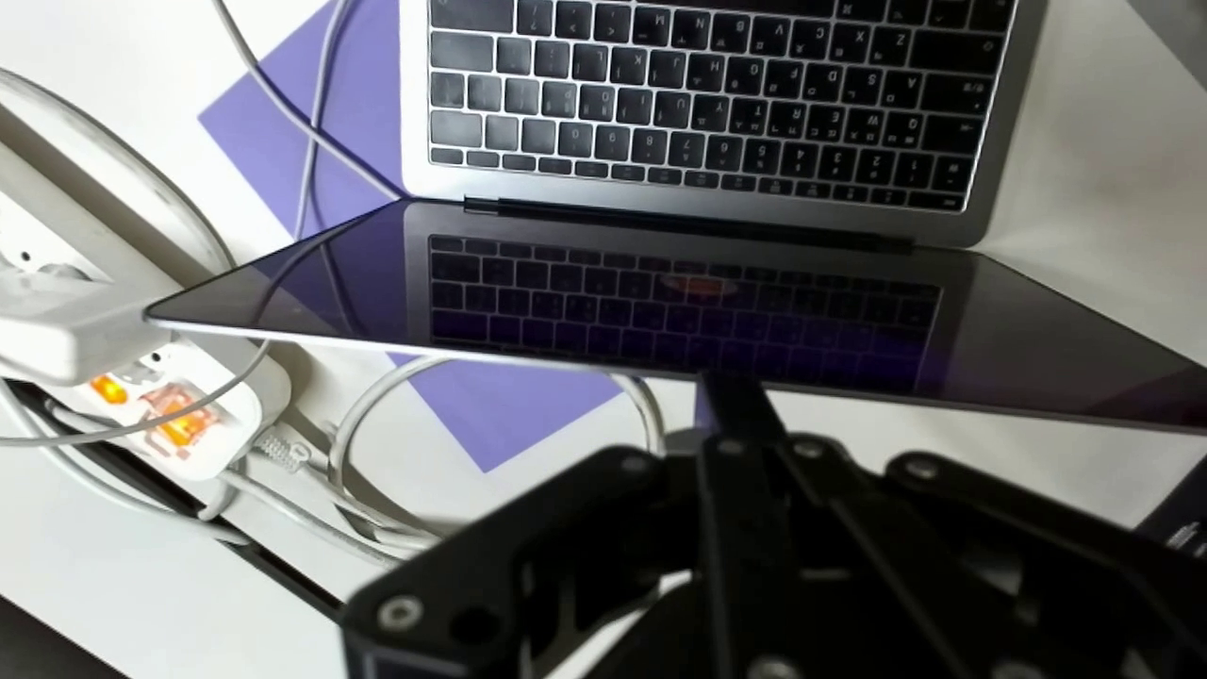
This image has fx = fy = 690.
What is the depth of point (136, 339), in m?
0.33
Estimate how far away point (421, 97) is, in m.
0.35
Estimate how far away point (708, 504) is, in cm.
10.3
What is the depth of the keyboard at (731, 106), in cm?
34.0
